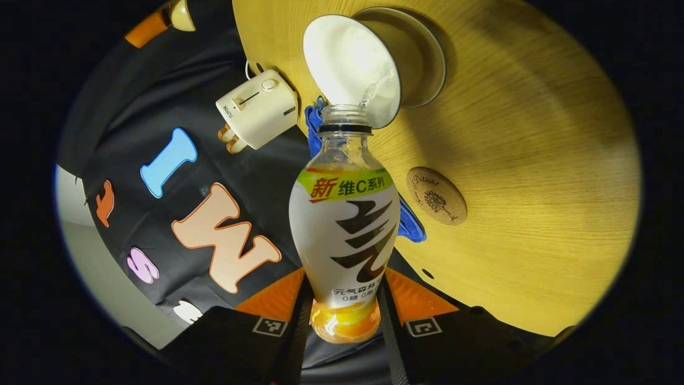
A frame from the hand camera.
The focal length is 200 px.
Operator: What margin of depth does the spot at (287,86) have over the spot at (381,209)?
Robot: 259 millimetres.
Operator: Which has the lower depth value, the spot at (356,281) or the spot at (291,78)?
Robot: The spot at (356,281).
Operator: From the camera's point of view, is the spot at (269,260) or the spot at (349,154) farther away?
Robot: The spot at (269,260).
